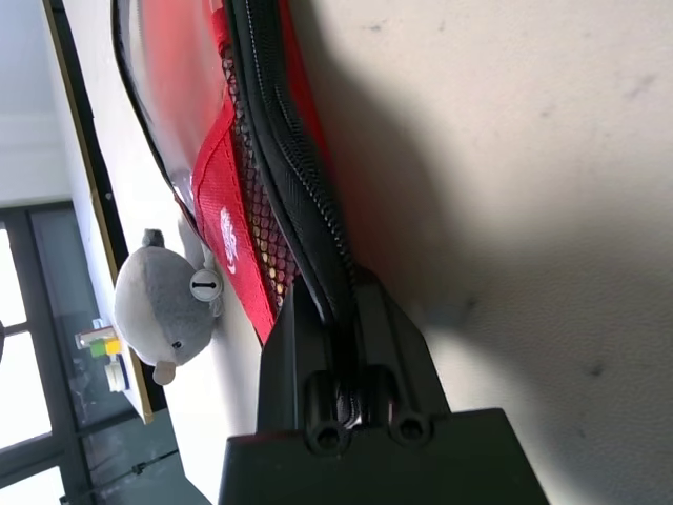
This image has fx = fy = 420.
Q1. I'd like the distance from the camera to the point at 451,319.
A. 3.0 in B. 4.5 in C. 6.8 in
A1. B. 4.5 in

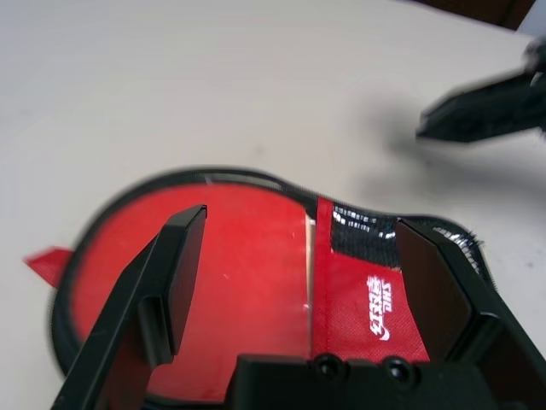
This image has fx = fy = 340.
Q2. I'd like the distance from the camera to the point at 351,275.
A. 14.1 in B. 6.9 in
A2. B. 6.9 in

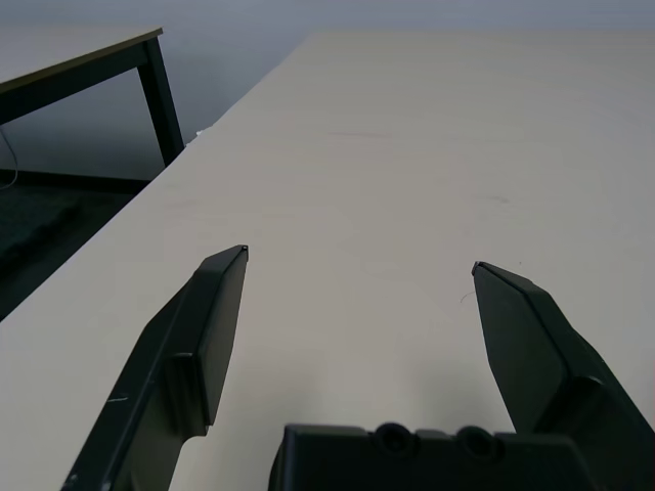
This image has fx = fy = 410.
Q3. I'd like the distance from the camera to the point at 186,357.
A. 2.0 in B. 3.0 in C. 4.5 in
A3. B. 3.0 in

